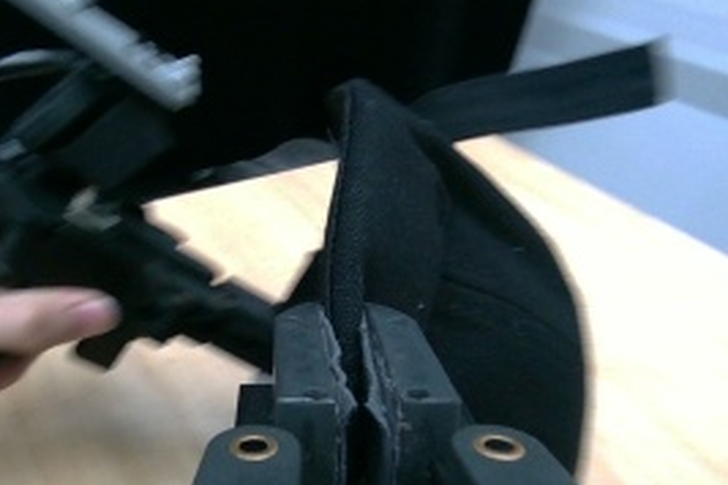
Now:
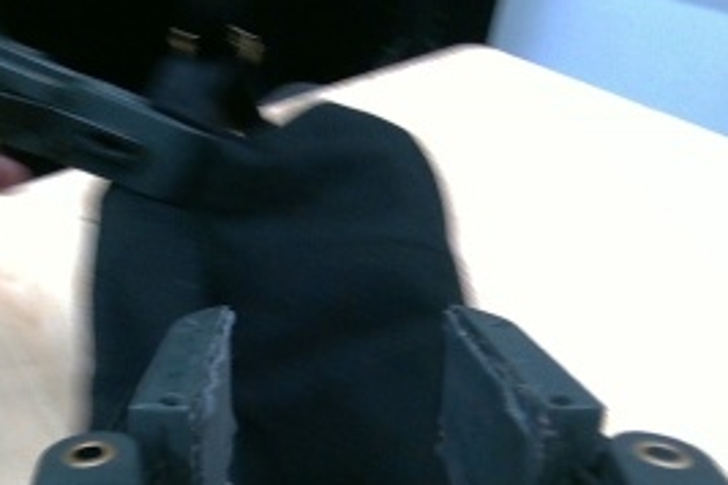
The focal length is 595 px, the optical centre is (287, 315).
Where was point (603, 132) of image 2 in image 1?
[596, 228]
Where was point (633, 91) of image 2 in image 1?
[626, 177]
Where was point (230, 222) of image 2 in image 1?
moved
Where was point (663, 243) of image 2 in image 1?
[648, 347]
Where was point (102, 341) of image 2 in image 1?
moved
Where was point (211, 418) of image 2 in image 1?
on the gripper
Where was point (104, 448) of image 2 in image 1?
on the gripper
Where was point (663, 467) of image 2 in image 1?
on the gripper
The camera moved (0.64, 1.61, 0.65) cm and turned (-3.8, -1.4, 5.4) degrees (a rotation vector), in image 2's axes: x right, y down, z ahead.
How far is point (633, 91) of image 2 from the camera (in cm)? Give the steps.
Same point in image 1: (626, 177)
Lens distortion: small
With the camera's turn undone = (626, 177) rotated by (3.8, 1.4, -5.4) degrees = (636, 99)
Parallax in y = 99 - 91 = 8 px, too small to triangulate
Depth: about 124.4 cm
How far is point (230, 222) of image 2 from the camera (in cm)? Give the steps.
Same point in image 1: it moved, so can't triangulate
Depth: about 18.4 cm
